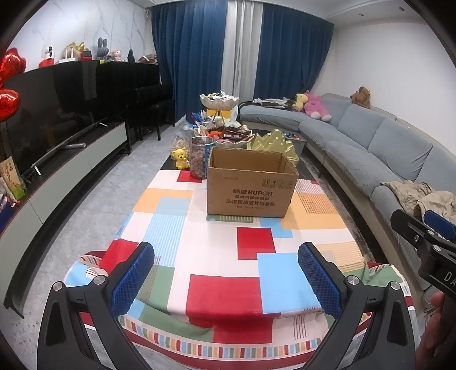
Operator: Is the open brown cardboard box at x=250, y=185 less than 100mm in width?
A) No
B) Yes
Robot: A)
Operator: To bring the black piano to the colourful patchwork cloth at x=216, y=256, should the robot move it toward the left or the right side of the image?
A) right
B) left
Robot: A)
Operator: To reach the black piano, which is stationary, would the colourful patchwork cloth at x=216, y=256 move closer to the camera or farther from the camera?
A) closer
B) farther
Robot: B)
